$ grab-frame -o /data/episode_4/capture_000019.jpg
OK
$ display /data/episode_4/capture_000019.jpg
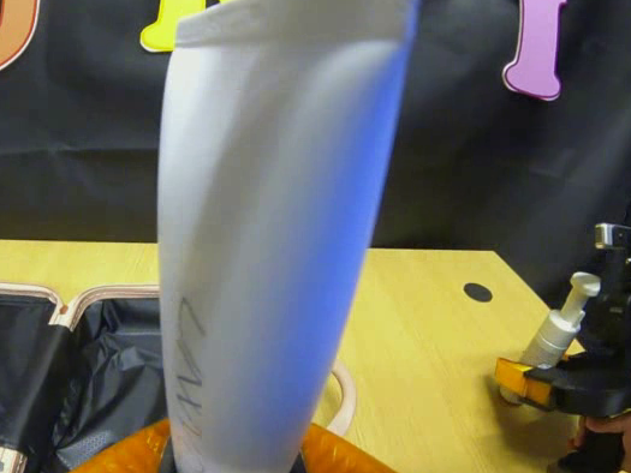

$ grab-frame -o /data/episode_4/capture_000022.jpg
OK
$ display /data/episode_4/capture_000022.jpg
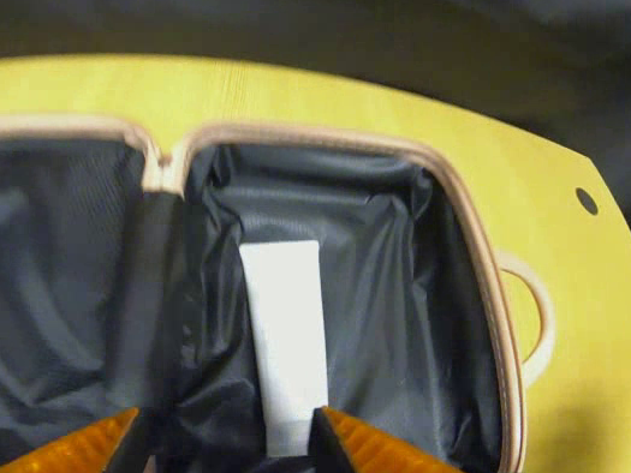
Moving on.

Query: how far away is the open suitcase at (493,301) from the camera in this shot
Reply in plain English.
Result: Around 236 mm.
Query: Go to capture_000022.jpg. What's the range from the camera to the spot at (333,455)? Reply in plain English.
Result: Estimated at 109 mm.
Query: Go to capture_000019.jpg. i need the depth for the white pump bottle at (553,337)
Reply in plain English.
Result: 336 mm from the camera.
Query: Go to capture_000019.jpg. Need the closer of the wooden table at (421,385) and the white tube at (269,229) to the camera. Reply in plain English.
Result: Should be the white tube.
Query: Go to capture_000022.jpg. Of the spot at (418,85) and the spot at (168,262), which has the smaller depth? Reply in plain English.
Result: The spot at (168,262) sits closer.
